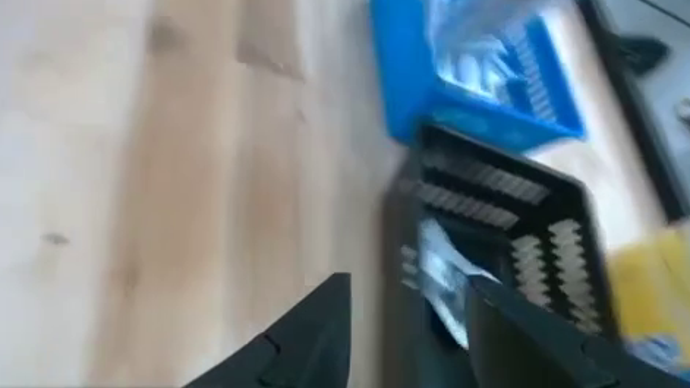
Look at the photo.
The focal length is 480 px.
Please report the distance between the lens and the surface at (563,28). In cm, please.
46.9 centimetres.
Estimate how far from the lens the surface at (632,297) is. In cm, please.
25.6 centimetres.
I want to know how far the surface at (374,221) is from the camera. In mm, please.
244 millimetres.
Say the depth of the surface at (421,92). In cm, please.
23.8 centimetres.
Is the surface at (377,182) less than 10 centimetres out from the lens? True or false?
False.
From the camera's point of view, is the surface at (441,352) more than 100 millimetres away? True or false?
True.
